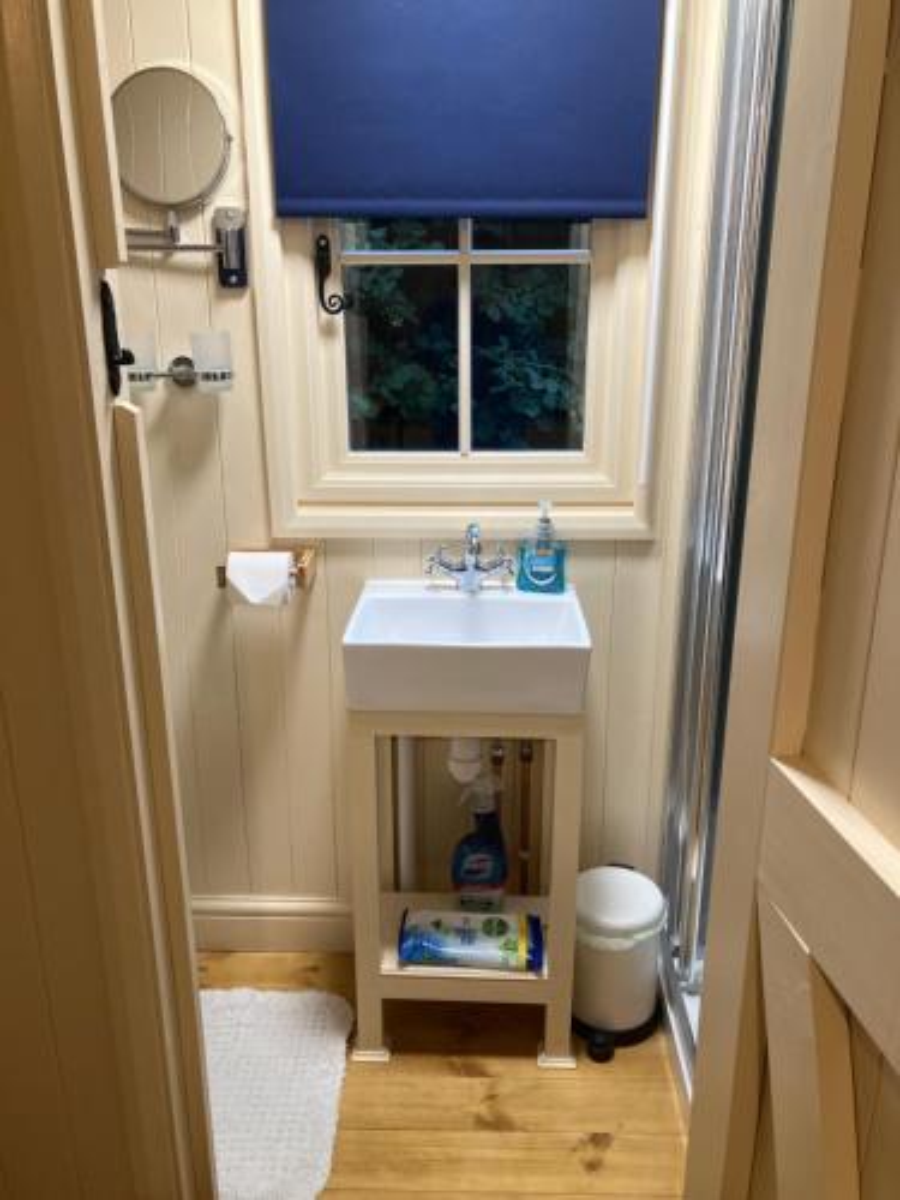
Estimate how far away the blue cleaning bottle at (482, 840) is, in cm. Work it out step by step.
Opposite edges: (483, 771), (482, 910)
Actual size ≈ 30.1 cm
Apparent size = √((483 − 482)² + (910 − 771)²) = 139 px
Focal length ≈ 930 px
Depth = focal length × actual size ÷ apparent size = 930 × 30.1 ÷ 139 = 201.4 cm
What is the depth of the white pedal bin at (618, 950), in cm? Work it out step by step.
Opposite edges: (621, 866), (616, 1035)
Actual size ≈ 34.8 cm
Apparent size = √((621 − 616)² + (1035 − 866)²) = 169 px
Depth = focal length × actual size ÷ apparent size = 930 × 34.8 ÷ 169 = 191.5 cm
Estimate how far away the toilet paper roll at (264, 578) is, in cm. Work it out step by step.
Opposite edges: (225, 578), (295, 578)
Actual size ≈ 14.1 cm
Apparent size = 295 − 225 = 70 px
Depth = focal length × actual size ÷ apparent size = 930 × 14.1 ÷ 70 = 187.3 cm
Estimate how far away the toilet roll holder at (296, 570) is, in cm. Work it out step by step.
Opposite edges: (215, 568), (314, 566)
Actual size ≈ 21.0 cm
Apparent size = √((314 − 215)² + (568 − 566)²) = 99 px
Depth = focal length × actual size ÷ apparent size = 930 × 21.0 ÷ 99 = 197.3 cm
